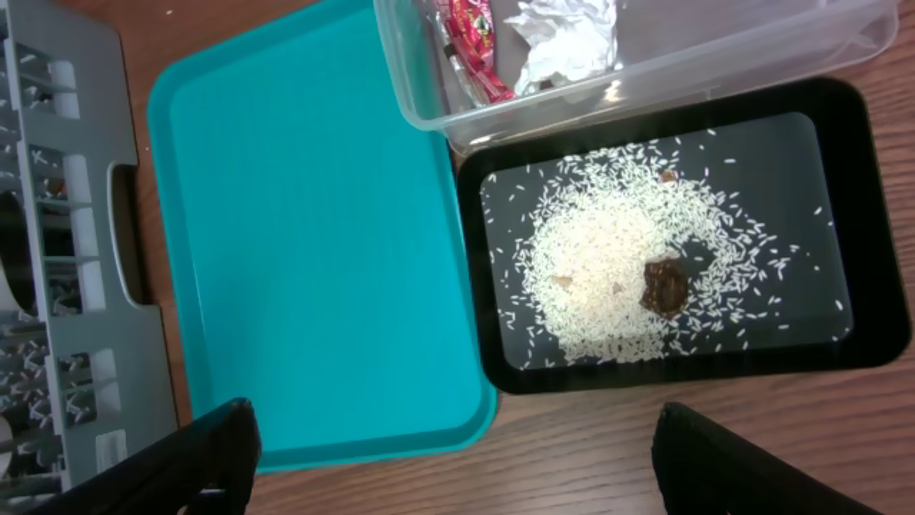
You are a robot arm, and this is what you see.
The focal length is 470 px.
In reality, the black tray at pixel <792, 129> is 0.195 m wide.
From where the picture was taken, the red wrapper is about 0.377 m away.
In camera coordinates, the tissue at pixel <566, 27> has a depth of 0.327 m.
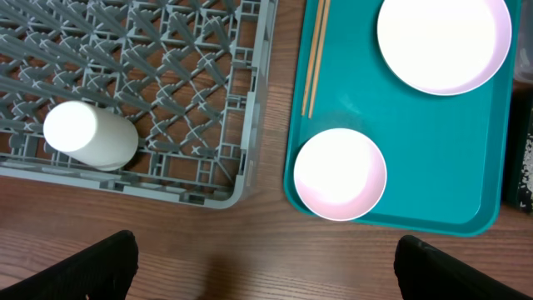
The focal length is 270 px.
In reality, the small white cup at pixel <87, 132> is 0.061 m wide.
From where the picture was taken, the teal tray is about 0.394 m away.
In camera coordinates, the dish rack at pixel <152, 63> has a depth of 0.409 m.
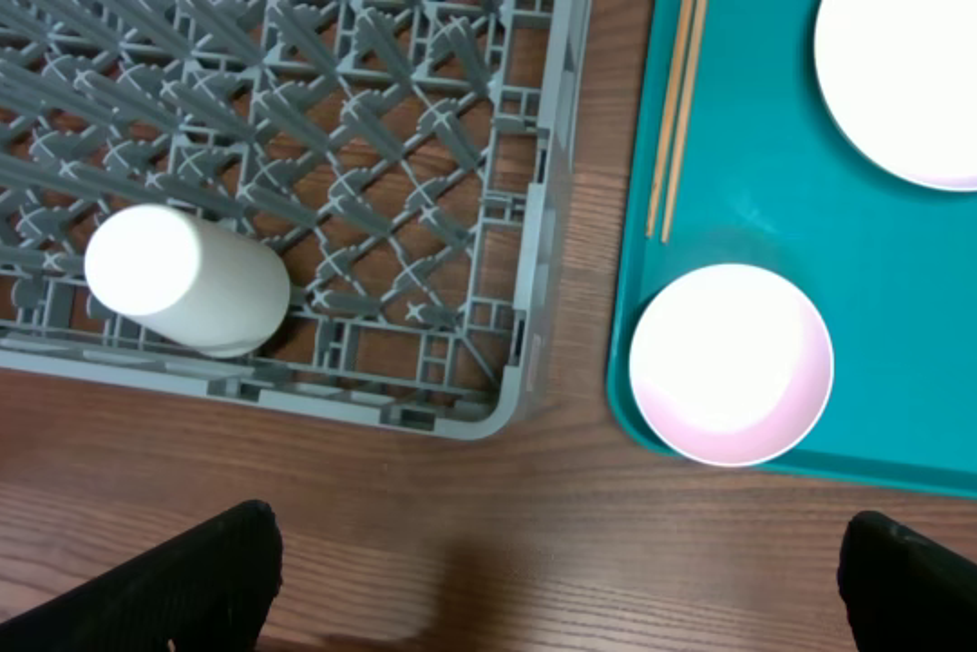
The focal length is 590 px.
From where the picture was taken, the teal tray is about 0.388 m away.
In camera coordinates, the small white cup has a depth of 0.282 m.
